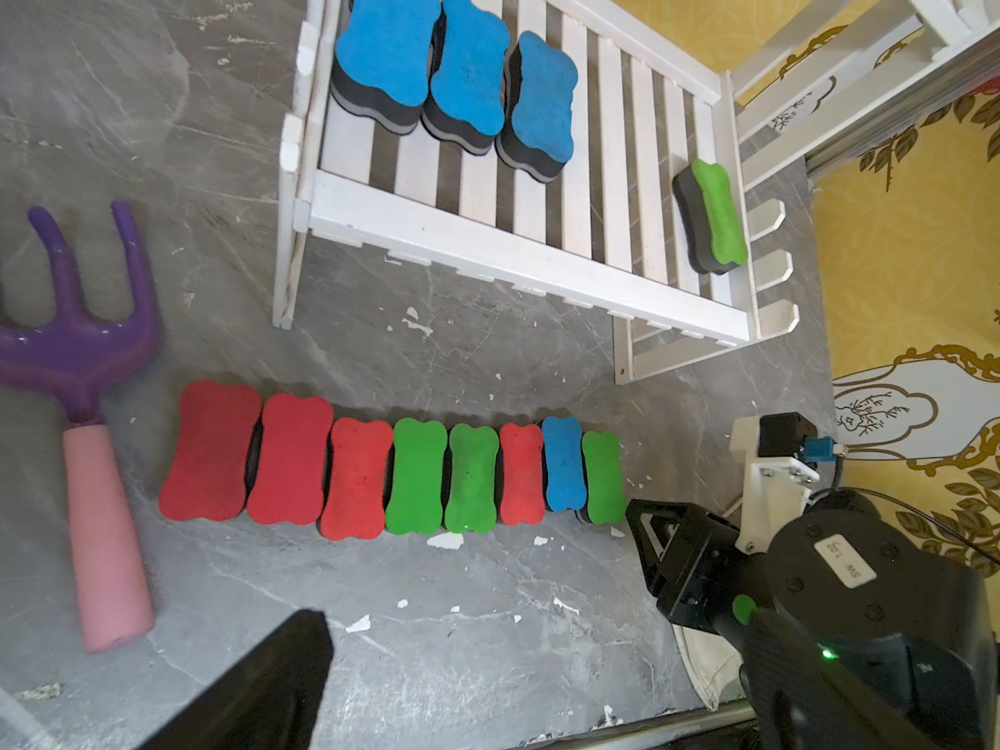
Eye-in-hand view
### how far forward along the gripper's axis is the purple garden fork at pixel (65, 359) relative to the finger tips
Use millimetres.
148

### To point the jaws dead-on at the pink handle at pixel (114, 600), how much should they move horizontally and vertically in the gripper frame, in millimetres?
left: 198, down: 93

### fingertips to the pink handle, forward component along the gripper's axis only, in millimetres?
83

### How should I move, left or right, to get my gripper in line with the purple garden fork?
left

